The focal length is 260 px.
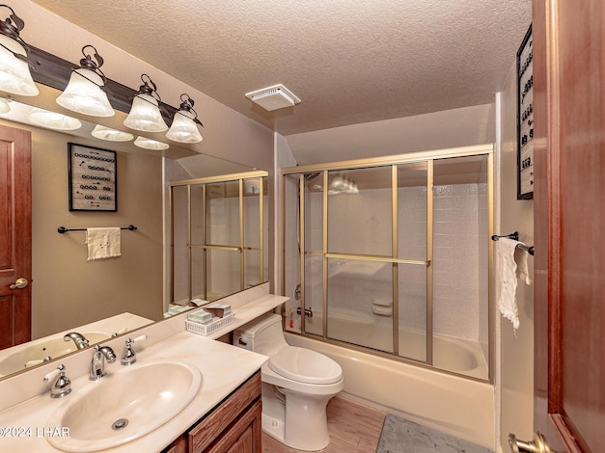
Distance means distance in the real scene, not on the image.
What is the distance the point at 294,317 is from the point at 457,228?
1.93 meters

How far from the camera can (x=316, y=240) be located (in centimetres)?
283

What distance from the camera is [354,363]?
2.14 metres

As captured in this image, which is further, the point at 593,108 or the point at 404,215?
the point at 404,215

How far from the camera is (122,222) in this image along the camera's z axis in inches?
53.3

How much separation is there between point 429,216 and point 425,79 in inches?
38.5

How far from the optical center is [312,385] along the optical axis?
1.64 meters

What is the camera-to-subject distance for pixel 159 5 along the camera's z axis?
3.39ft

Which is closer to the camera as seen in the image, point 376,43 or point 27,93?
point 27,93

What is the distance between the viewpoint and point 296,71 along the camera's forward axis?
1487 mm

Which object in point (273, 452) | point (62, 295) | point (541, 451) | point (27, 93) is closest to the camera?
point (541, 451)

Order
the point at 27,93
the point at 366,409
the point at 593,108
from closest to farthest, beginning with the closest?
the point at 593,108 < the point at 27,93 < the point at 366,409

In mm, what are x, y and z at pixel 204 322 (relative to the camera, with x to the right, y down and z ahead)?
(-592, 577, 1545)

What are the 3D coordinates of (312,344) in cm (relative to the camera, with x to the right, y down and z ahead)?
(9, 109, 238)

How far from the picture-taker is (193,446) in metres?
0.88

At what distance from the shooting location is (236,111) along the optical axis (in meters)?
2.01

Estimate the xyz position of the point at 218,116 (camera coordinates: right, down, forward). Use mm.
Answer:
(-611, -805, 1872)

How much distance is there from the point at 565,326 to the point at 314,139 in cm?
234

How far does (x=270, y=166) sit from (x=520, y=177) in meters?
1.86

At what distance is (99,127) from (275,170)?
150cm

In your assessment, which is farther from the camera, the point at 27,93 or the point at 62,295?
the point at 62,295

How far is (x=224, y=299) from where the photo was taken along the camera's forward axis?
1.92m

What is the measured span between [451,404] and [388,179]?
5.96 ft
